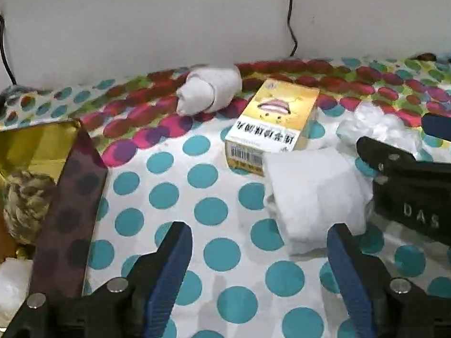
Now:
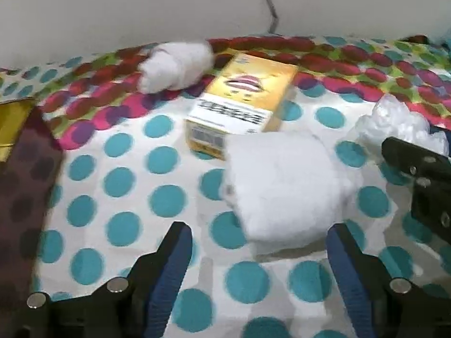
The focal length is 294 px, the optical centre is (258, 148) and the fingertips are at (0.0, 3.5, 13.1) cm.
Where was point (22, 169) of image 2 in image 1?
[67, 185]
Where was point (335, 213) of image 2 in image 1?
[358, 217]
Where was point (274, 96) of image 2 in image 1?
[301, 117]
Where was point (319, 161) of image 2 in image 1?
[343, 173]
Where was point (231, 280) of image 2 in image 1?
[270, 277]
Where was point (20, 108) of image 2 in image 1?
[58, 128]
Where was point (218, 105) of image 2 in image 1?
[253, 126]
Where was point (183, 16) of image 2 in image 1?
[210, 42]
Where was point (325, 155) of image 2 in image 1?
[348, 168]
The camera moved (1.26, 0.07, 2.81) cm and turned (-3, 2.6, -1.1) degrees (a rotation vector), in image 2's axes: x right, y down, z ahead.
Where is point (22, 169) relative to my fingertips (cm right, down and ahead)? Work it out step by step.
Match in image 1: (67, 185)
Lens distortion: too large to triangulate
Depth by eye ≈ 13.9 cm
Right of the camera ≈ -14.7 cm
Down from the camera ≈ 1.3 cm
From the fingertips = (right, down, depth) - fingertips = (-14.7, 1.3, 13.9) - (0.0, 3.5, 13.1) = (-14.7, -2.2, 0.8) cm
Between the fingers? no
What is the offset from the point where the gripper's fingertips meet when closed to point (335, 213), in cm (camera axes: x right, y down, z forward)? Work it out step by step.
Match in image 1: (358, 217)
Lens distortion: too large to triangulate
Depth by eye ≈ 13.2 cm
Right of the camera ≈ 3.6 cm
Down from the camera ≈ 3.0 cm
From the fingertips = (right, down, depth) - fingertips = (3.6, 3.0, 13.2) - (0.0, 3.5, 13.1) = (3.6, -0.5, 0.1) cm
Between the fingers? maybe
